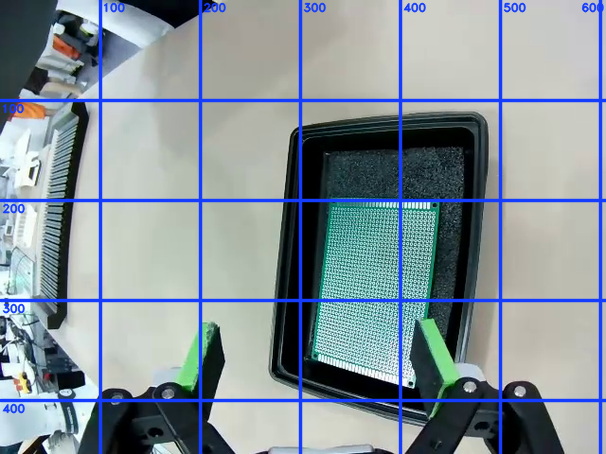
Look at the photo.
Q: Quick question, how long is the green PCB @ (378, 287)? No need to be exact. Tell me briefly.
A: Around 5 inches long.
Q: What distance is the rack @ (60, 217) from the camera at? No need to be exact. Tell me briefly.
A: Depth: 22 inches.
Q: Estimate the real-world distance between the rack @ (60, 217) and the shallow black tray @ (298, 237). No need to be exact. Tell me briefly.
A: Approximately 23 inches.
